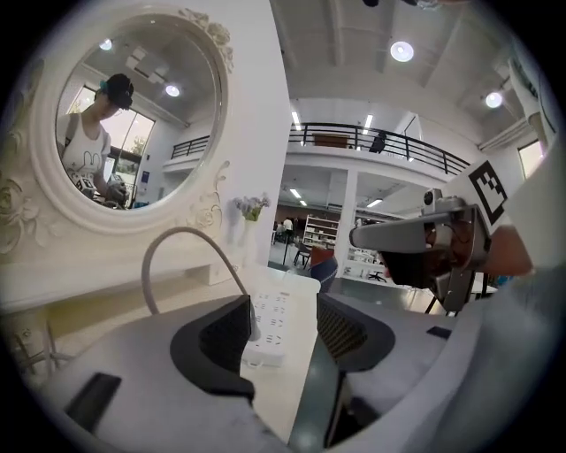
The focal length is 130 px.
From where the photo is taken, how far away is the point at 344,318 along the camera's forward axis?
0.202 feet

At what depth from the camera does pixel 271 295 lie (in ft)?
1.083

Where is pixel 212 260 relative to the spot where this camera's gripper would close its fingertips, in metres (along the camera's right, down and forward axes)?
(-0.200, 0.040, 0.218)

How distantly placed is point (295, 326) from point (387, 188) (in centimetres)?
442.9

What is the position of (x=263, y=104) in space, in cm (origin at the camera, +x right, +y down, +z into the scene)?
(-12.0, -69.8, 60.0)

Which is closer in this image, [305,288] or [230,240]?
[305,288]

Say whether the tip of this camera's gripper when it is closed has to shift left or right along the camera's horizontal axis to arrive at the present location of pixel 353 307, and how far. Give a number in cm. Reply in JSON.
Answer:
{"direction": "right", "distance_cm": 3.2}

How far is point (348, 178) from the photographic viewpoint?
2659 millimetres

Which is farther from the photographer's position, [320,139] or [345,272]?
[345,272]

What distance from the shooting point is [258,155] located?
2.306 ft

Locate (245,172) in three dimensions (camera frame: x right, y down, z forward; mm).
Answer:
(-190, -268, 615)

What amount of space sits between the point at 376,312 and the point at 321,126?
14.158ft

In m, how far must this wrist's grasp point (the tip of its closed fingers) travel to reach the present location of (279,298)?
0.257

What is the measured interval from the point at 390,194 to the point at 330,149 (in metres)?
2.500

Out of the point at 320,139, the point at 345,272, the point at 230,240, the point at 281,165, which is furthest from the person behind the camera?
the point at 345,272

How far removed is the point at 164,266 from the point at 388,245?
1.210ft

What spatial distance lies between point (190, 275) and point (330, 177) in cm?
386.1

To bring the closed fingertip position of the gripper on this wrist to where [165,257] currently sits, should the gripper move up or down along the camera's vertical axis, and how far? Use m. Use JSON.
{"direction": "down", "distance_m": 0.026}

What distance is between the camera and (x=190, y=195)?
1.128ft

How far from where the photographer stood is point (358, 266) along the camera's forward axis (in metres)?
3.266

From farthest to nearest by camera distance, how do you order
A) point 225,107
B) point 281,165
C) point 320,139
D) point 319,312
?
point 320,139
point 281,165
point 225,107
point 319,312

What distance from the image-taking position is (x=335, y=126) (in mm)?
3002

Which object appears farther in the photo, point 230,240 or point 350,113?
point 350,113

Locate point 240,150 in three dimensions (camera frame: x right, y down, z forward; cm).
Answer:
(-19.4, -34.0, 53.7)

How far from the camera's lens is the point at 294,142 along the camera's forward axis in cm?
321.5

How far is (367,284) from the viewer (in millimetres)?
3084

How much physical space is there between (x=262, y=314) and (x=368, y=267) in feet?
12.663
